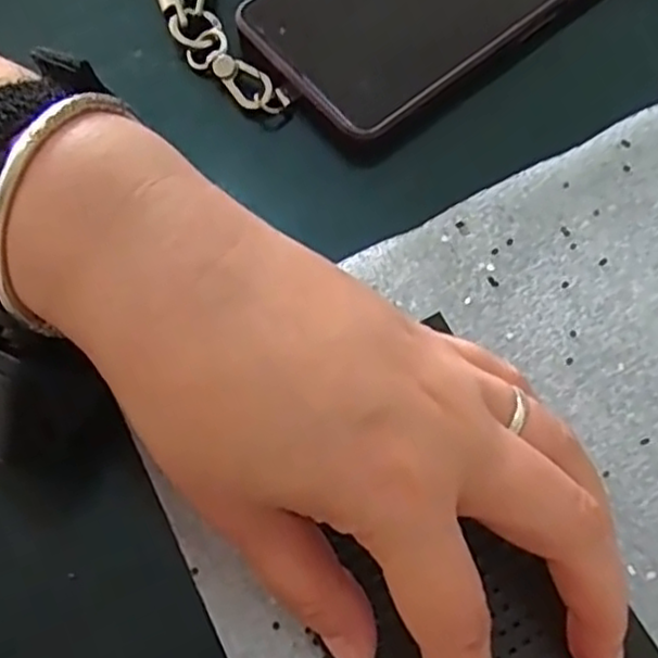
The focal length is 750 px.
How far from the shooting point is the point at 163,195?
17.6cm

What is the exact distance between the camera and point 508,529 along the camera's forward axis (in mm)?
186

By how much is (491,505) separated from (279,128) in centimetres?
16.4

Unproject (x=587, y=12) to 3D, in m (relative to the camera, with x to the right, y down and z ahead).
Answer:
(0.106, -0.131, 0.311)

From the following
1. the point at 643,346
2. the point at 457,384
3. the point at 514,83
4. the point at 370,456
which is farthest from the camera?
the point at 514,83

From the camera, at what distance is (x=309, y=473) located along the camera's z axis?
0.543 feet

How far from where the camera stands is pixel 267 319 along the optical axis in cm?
16.9

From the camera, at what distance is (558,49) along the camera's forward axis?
30.7cm

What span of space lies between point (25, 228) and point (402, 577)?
0.118 metres

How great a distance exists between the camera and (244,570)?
0.221 m

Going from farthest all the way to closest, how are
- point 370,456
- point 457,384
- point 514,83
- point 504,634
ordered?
point 514,83, point 504,634, point 457,384, point 370,456

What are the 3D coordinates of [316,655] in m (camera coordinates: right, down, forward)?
(-0.004, 0.092, 0.215)

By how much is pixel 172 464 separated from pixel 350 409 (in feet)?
0.154

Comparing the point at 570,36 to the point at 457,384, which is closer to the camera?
the point at 457,384

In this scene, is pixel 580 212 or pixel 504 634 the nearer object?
pixel 504 634

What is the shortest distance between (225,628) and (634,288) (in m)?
0.166

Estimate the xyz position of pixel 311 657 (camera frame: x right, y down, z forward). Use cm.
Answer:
(-0.5, 9.2, 21.4)

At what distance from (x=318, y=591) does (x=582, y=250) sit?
0.140m

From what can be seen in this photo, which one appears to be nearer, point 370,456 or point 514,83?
point 370,456

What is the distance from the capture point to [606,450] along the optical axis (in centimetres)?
23.4

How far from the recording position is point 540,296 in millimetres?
249

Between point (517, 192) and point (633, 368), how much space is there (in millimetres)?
70

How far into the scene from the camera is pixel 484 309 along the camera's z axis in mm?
251
